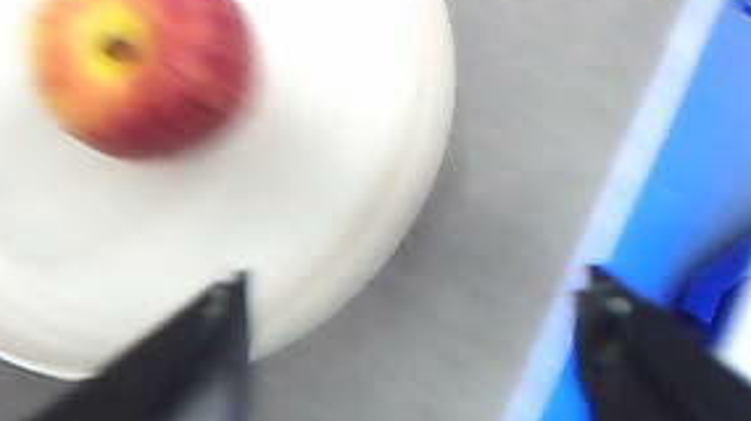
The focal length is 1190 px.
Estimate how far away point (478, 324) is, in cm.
38.9
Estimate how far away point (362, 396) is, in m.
0.387
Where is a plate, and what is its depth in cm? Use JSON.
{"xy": [54, 251], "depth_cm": 40.6}
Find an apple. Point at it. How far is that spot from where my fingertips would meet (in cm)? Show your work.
Where the fingertips would meet: pixel (424, 354), depth ≈ 12.3 cm
Apple: pixel (140, 38), depth ≈ 36.3 cm
Ahead = object depth − fingertip depth = 36.3 − 12.3 = 24.0 cm
Right of the fingertips ≈ -8.4 cm
Down from the fingertips ≈ -3.9 cm
Total distance = √(ahead² + right² + down²) = √(24.0² + (-8.4)² + (-3.9)²) = 25.7 cm
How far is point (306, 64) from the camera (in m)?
0.415
